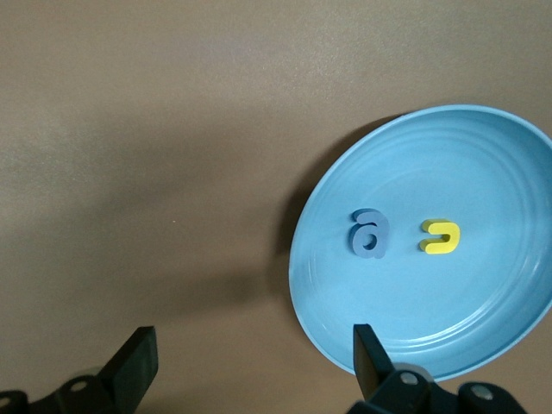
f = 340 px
[request] the small yellow letter further than 5 inches from cam
[reply] yes
[request] Does the camera see point [504, 79] at a greater distance than point [438, 333]?
[reply] no
